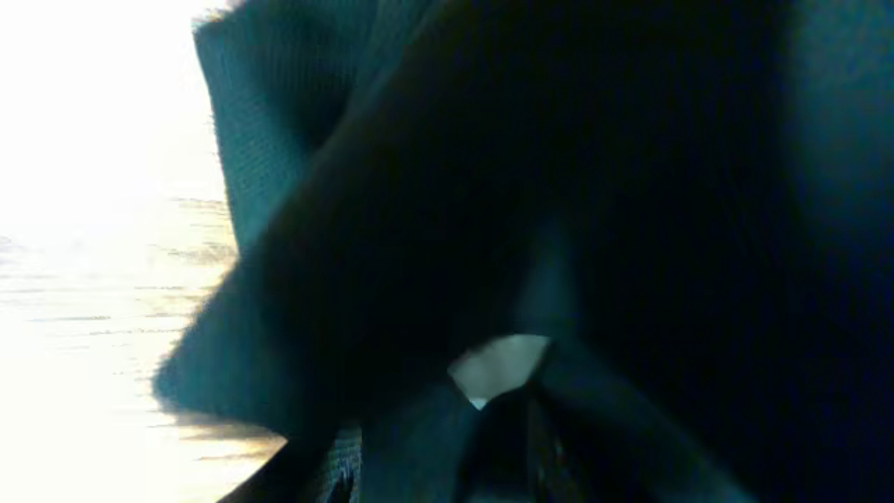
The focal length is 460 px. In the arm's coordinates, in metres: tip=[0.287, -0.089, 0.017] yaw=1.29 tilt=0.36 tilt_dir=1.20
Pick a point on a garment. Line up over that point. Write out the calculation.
Garment: pixel (591, 169)
Spot straight below the gripper: (430, 384)
Error right in the picture ~ 0.037 m
Error up in the picture ~ 0.045 m
Picture right, in the arm's axes = (cos(yaw), sin(yaw)) = (cos(1.29), sin(1.29)) = (0.277, 0.961)
Picture up, in the arm's axes = (-sin(yaw), cos(yaw)) = (-0.961, 0.277)
Move = error right * picture right + error up * picture up = 0.037 * (0.277, 0.961) + 0.045 * (-0.961, 0.277) = (-0.033, 0.048) m
Target = tip + move = (0.287, -0.089) + (-0.033, 0.048) = (0.254, -0.041) m
Length of the move = sqrt((-0.033)**2 + 0.048**2) = 0.058 m
Lined up before moving (within 0.02 m)? 0.058 >= 0.02, so no
